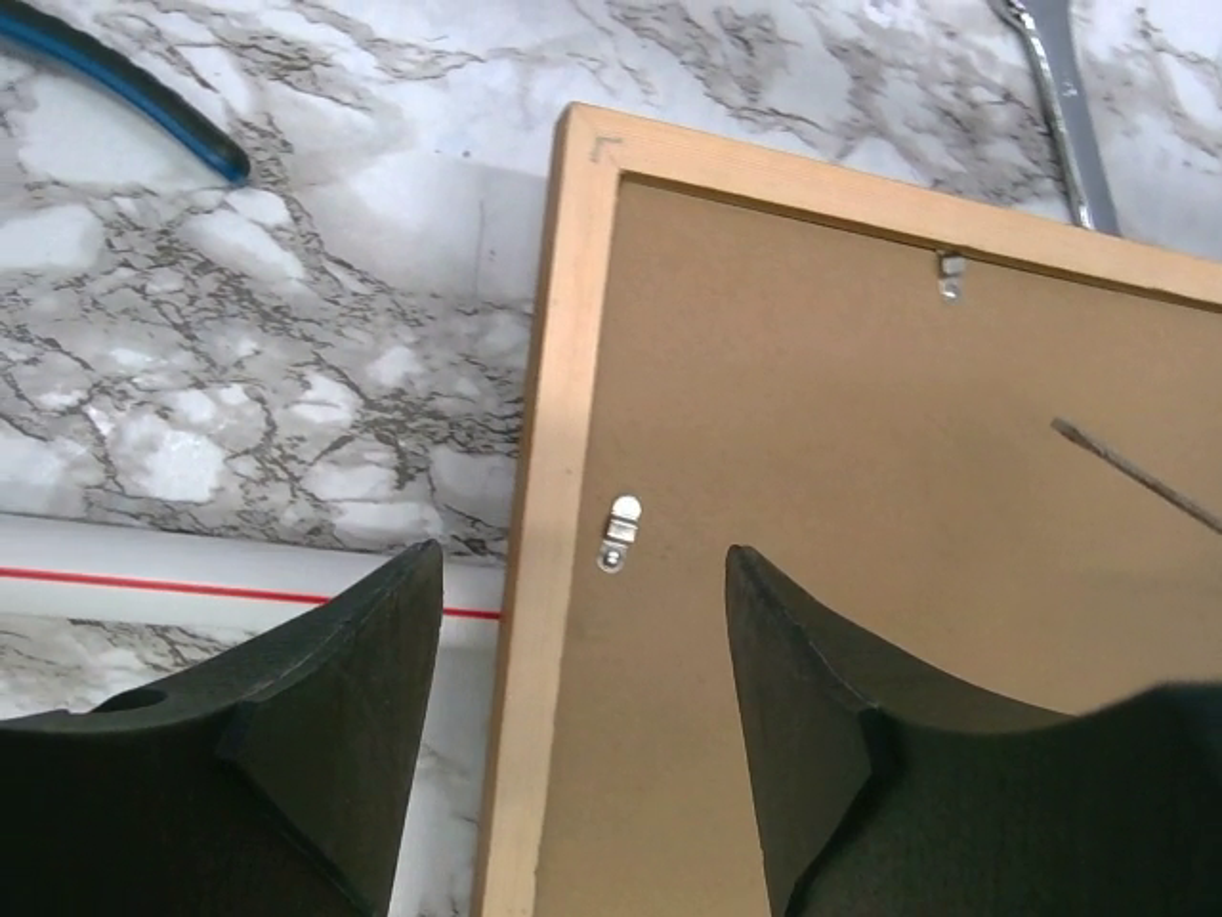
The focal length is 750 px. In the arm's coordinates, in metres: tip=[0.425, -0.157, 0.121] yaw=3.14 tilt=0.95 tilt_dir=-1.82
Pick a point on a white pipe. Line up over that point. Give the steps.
White pipe: at (62, 568)
Spot straight below the gripper: (527, 545)
Gap right in the picture ~ -0.115 m
Gap up in the picture ~ -0.005 m
Picture right, in the arm's axes = (cos(yaw), sin(yaw)) = (cos(3.14), sin(3.14)) = (-1.000, 0.002)
Picture up, in the arm's axes = (-sin(yaw), cos(yaw)) = (-0.002, -1.000)
Move = gap right * picture right + gap up * picture up = -0.115 * (-1.000, 0.002) + (-0.005) * (-0.002, -1.000) = (0.115, 0.005) m
Target = tip + move = (0.425, -0.157) + (0.115, 0.005) = (0.540, -0.152) m
Distance to move = sqrt(0.115**2 + 0.005**2) = 0.115 m
Lined up to begin with (within 0.02 m)? 0.115 >= 0.02, so no
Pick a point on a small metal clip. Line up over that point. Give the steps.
Small metal clip: at (621, 530)
Spot straight below the gripper: (527, 545)
Gap right in the picture ~ 0.029 m
Gap up in the picture ~ 0.003 m
Picture right, in the arm's axes = (cos(yaw), sin(yaw)) = (cos(3.14), sin(3.14)) = (-1.000, 0.002)
Picture up, in the arm's axes = (-sin(yaw), cos(yaw)) = (-0.002, -1.000)
Move = gap right * picture right + gap up * picture up = 0.029 * (-1.000, 0.002) + 0.003 * (-0.002, -1.000) = (-0.029, -0.003) m
Target = tip + move = (0.425, -0.157) + (-0.029, -0.003) = (0.396, -0.160) m
Distance to move = sqrt((-0.029)**2 + (-0.003)**2) = 0.029 m
Lined up to begin with (within 0.02 m)? 0.029 >= 0.02, so no
